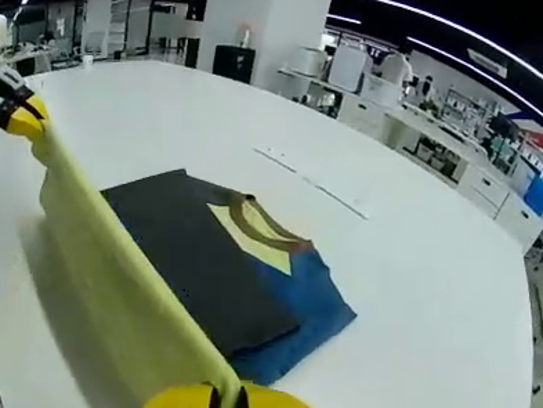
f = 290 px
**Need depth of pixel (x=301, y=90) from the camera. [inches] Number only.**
119.1

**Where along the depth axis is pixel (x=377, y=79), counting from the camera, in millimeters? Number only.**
2183

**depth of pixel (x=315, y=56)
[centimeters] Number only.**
251.2

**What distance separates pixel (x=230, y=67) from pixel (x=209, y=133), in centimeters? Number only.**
234.4

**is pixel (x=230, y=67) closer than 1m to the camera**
No

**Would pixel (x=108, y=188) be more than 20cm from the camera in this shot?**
Yes

